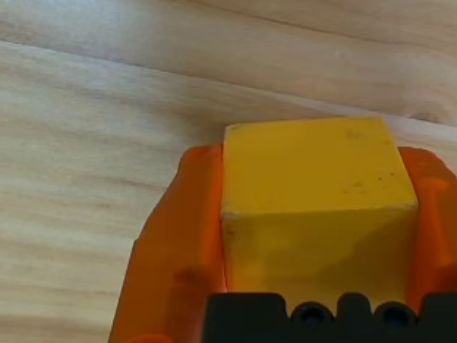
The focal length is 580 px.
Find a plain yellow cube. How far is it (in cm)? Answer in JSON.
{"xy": [320, 210], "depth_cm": 11.4}
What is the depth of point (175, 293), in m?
0.095
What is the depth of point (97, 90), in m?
0.141
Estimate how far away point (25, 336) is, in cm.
18.2
